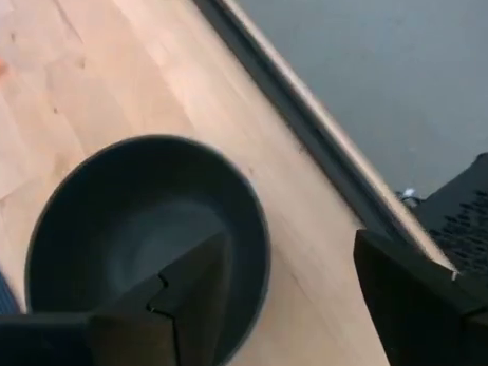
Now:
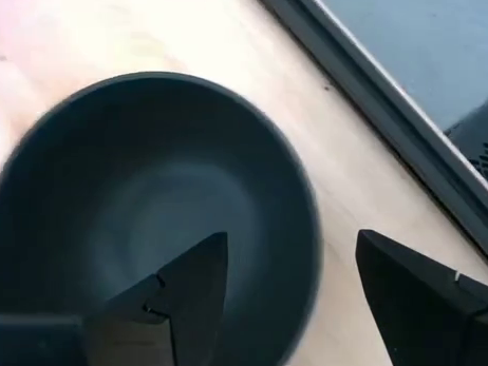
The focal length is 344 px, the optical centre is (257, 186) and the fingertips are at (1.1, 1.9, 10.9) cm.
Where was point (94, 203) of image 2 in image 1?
[112, 228]
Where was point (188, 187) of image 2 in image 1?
[185, 221]
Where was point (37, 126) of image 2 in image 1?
[73, 171]
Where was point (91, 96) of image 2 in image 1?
[113, 151]
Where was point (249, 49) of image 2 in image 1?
[244, 117]
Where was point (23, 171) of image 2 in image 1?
[62, 203]
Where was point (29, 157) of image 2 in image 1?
[66, 193]
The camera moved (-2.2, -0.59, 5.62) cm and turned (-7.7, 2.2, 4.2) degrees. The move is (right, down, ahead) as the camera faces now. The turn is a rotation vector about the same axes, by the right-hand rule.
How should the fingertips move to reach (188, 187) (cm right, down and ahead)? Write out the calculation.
In image 1: (185, 221)
Lens distortion: small, but there's too little parallax to triangulate reliably
Estimated depth ≈ 19.0 cm
Right of the camera = (x − centre x) × depth / focal length = (188 − 257) × 19.0 / 344 = -3.8 cm
Down from the camera = (y − centre y) × depth / focal length = (187 − 186) × 19.0 / 344 = 0.1 cm
Offset = (right, down, depth) − fingertips = (-3.8, 0.1, 19.0) − (1.1, 1.9, 10.9) = (-4.9, -1.8, 8.1) cm
Would the fingertips close on that exact spot? no
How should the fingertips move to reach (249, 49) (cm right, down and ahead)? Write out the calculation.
In image 1: (244, 117)
Lens distortion: small
With the camera's turn undone = (244, 117) rotated by (7.7, -2.2, -4.2) degrees = (223, 69)
Disparity in x = 223 − 249 = -26 px
Pixels from centre = 223 − 257 = -34 px
Depth = (focal length × move right − pixels from centre × move ahead) / disparity = (344 × (-2.2) − (-34) × 5.62) / (-26) = (-756.8 − (-191.08)) / (-26) = -565.72 / (-26) = 21.8 cm
Right of the camera = (x − centre x) × depth / focal length = (249 − 257) × 21.8 / 344 = -0.5 cm
Down from the camera = (y − centre y) × depth / focal length = (49 − 186) × 21.8 / 344 = -8.7 cm
Offset = (right, down, depth) − fingertips = (-0.5, -8.7, 21.8) − (1.1, 1.9, 10.9) = (-1.6, -10.6, 10.9) cm
Would the fingertips close on that exact spot? no
